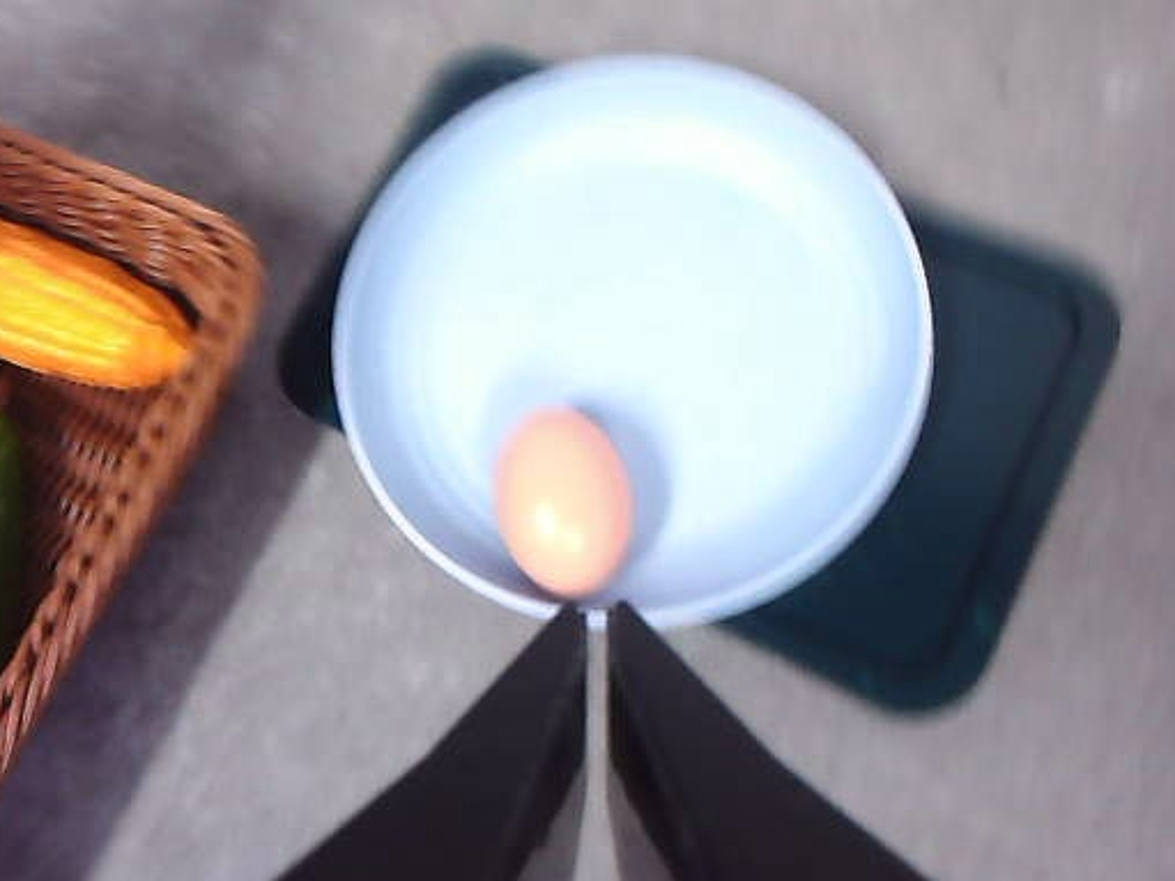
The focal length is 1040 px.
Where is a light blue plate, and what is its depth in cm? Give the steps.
Position in the image: (647, 242)
Edges: (334, 341), (930, 341)
Size in the image = 930 − 334 = 596 px
True size ≈ 19.8 cm
Depth = focal length × true size ÷ size in the image = 1040 × 19.8 ÷ 596 = 34.6 cm
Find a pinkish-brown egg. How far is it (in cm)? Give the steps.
Position in the image: (564, 500)
Edges: (497, 502), (631, 502)
Size in the image = 631 − 497 = 134 px
True size ≈ 4.2 cm
Depth = focal length × true size ÷ size in the image = 1040 × 4.2 ÷ 134 = 32.6 cm
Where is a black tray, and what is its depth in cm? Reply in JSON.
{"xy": [902, 617], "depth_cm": 33.5}
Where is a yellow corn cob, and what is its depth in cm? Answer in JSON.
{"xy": [8, 288], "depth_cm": 35.6}
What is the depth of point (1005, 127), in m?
0.387
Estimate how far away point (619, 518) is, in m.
0.322
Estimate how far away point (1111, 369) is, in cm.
35.4
